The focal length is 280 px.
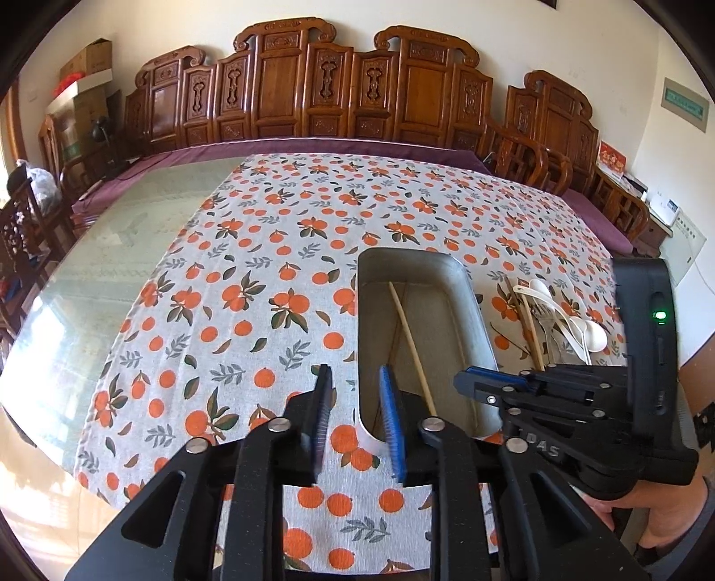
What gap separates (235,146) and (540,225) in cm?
125.0

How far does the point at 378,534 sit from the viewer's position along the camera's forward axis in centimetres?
16.1

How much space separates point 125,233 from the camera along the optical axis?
396 mm

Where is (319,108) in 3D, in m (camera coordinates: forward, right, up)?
(1.063, -0.179, 0.931)

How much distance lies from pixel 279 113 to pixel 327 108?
23.7 cm

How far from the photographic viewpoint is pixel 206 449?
63mm

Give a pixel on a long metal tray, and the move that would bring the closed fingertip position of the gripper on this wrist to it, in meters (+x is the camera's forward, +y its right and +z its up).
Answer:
(470, 308), offset (0.141, 0.119, 0.030)

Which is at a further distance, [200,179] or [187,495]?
[200,179]

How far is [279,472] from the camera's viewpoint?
0.07 m

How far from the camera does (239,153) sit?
95.8 cm

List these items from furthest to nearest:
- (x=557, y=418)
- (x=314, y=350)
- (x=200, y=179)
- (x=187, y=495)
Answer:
1. (x=200, y=179)
2. (x=314, y=350)
3. (x=557, y=418)
4. (x=187, y=495)

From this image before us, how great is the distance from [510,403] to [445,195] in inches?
19.88

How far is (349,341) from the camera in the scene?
0.28 meters

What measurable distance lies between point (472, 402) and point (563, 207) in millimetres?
770

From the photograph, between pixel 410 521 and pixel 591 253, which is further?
pixel 591 253

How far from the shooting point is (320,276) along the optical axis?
343mm

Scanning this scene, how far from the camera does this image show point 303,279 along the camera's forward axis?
33.8 centimetres

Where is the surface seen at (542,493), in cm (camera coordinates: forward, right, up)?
(4.8, 5.0, -5.1)
